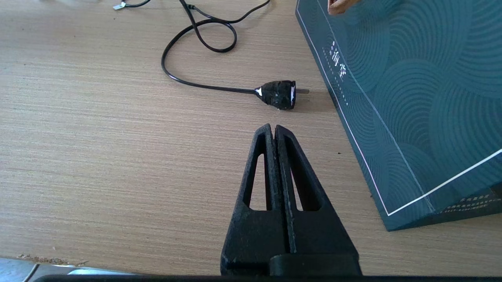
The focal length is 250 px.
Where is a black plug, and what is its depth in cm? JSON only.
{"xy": [276, 92], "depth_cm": 25.8}
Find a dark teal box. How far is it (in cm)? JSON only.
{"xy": [406, 53], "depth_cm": 15.9}
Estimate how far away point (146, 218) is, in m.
0.211
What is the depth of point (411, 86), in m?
0.158
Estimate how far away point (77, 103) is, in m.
0.275
